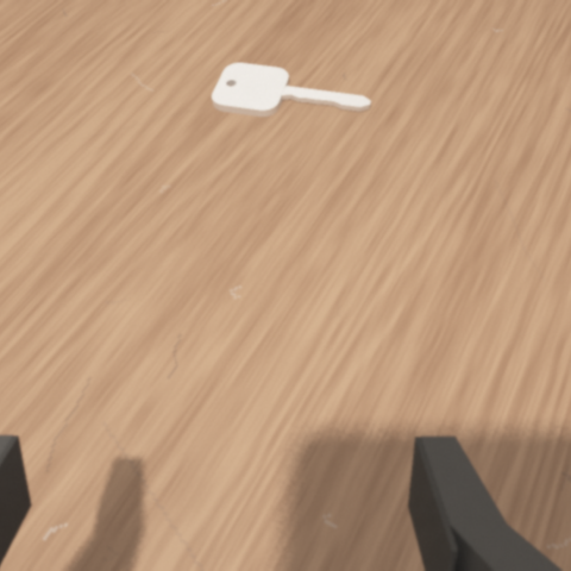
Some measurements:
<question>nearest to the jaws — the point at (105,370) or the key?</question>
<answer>the point at (105,370)</answer>
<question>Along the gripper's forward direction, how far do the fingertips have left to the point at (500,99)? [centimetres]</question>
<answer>roughly 14.6 centimeters</answer>
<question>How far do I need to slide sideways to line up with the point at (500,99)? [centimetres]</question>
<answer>8.8 centimeters to the right</answer>
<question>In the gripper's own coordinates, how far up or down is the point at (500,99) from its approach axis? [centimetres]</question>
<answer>4.3 centimeters up</answer>
